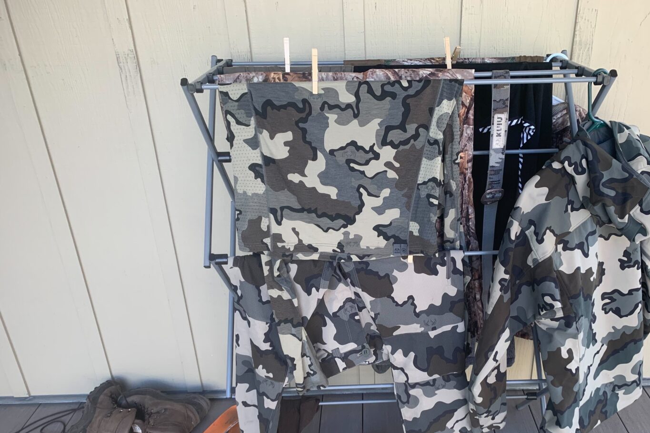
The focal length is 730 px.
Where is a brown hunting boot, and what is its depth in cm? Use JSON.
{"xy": [165, 418], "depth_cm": 214.4}
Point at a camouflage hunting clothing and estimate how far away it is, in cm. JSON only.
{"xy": [583, 280], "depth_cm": 167.5}
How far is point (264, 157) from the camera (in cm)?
160.7
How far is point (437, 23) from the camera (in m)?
1.852
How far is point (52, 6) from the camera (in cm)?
181.8
